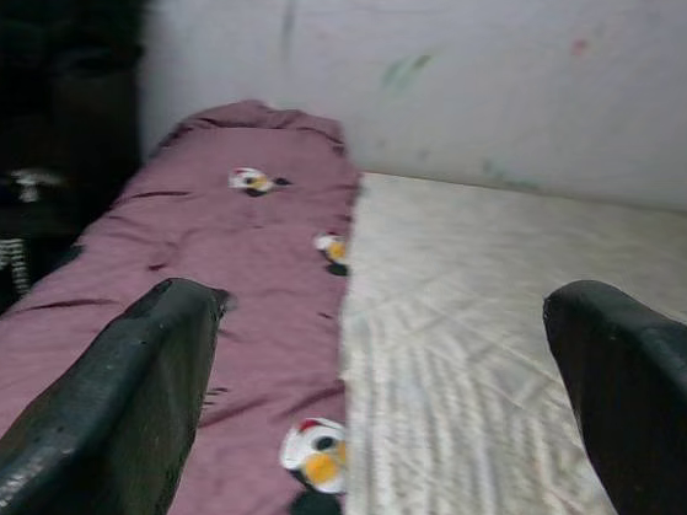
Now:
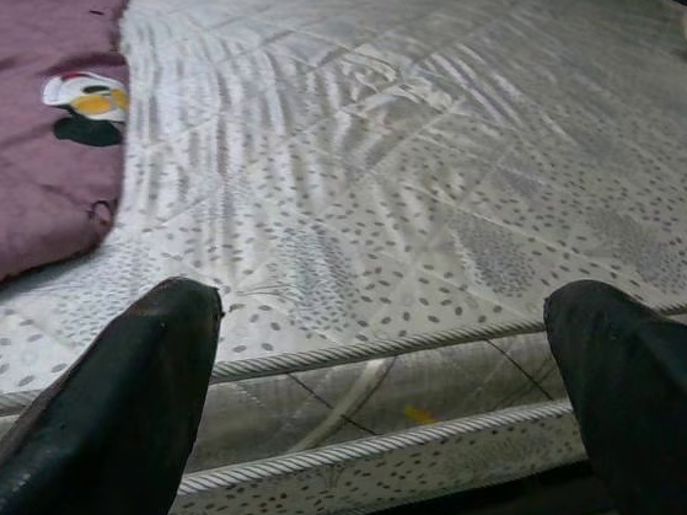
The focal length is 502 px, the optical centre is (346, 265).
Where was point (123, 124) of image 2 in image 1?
[343, 494]
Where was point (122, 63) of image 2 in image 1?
[341, 390]
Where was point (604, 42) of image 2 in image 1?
out of view
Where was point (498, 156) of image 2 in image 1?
out of view
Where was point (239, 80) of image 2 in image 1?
[447, 424]
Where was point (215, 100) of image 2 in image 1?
[426, 455]
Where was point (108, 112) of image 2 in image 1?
[334, 480]
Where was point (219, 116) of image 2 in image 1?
[430, 484]
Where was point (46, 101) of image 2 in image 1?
[285, 462]
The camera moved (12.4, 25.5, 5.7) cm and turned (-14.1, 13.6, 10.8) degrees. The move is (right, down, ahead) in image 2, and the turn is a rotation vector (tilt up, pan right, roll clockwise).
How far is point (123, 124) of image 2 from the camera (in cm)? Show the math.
In image 1: (343, 494)
Lens distortion: small
Corrected for the turn = (343, 494) rotated by (14.1, -13.6, -10.8) degrees = (256, 368)
Disparity in y = 368 - 124 = 244 px
Pixels from centre = 368 - 265 = 103 px
Depth = (focal length * move down - pixels from centre * move ahead) / disparity = (502 * 25.5 - 103 * 5.7) / 244 = (12801 - 587.1) / 244 = 12213.9 / 244 = 50.1 cm
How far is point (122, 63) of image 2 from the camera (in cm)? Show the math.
In image 1: (341, 390)
Lens distortion: small
Corrected for the turn = (341, 390) rotated by (14.1, -13.6, -10.8) degrees = (234, 276)
Disparity in y = 276 - 63 = 213 px
Pixels from centre = 276 - 265 = 11 px
Depth = (focal length * move down - pixels from centre * move ahead) / disparity = (502 * 25.5 - 11 * 5.7) / 213 = (12801 - 62.7) / 213 = 12738.3 / 213 = 59.8 cm
